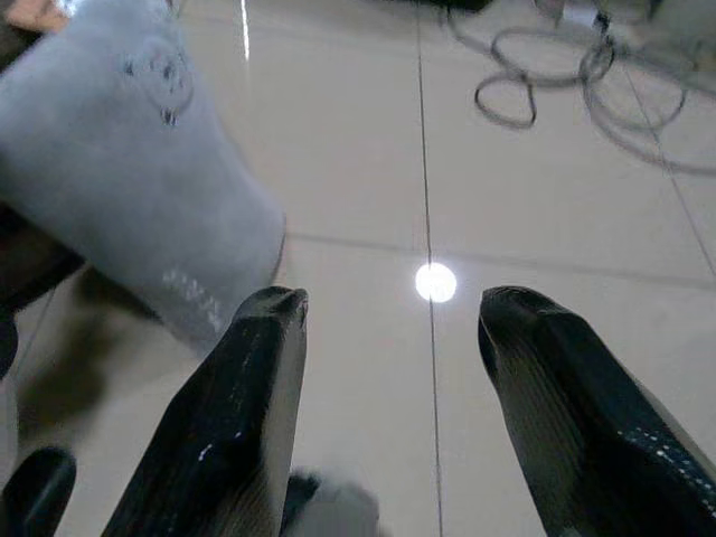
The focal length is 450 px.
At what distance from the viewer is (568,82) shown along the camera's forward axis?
3.513 feet

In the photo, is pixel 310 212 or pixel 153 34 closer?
pixel 153 34

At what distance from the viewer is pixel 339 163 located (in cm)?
85.4

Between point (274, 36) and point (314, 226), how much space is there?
51.0cm

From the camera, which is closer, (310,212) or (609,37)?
(310,212)

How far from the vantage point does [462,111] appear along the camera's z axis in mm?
967

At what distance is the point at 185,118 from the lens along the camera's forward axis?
47.7 cm

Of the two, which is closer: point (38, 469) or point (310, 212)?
point (38, 469)

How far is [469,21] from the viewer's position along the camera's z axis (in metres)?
1.15

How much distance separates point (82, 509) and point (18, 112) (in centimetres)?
46.3

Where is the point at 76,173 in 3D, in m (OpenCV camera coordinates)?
(-0.249, -0.081, 0.406)

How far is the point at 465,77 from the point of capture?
102.6 cm

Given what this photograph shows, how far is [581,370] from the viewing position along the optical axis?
64 millimetres

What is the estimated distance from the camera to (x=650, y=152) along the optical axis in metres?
0.98

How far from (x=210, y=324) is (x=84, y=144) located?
27.1cm

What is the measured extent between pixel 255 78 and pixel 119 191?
584 mm

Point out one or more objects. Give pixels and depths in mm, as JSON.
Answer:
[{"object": "pillow", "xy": [129, 201], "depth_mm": 444}]

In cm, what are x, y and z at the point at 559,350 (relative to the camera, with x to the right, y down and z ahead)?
(3.0, 1.3, 6.8)
